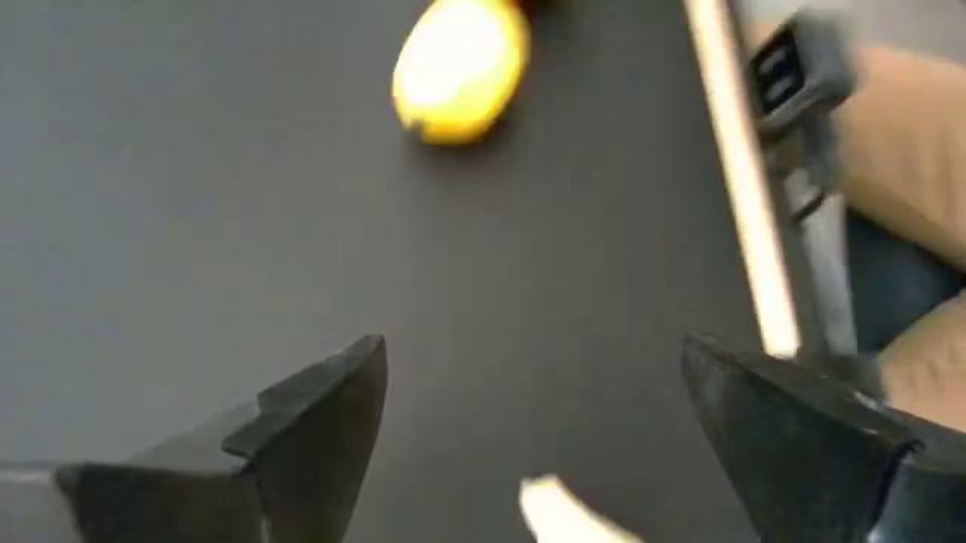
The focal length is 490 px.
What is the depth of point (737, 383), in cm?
8.5
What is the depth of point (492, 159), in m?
0.248
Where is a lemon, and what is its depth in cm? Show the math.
Location: (464, 53)
Edges: (406, 40), (512, 94)
Size in pixels = sqrt((512 - 406)**2 + (94 - 40)**2) = 119 px
Physical size ~ 5.4 cm
Distance from the camera = focal length * physical size / size in pixels = 490 * 5.4 / 119 = 22.2 cm
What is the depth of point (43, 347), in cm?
19.1
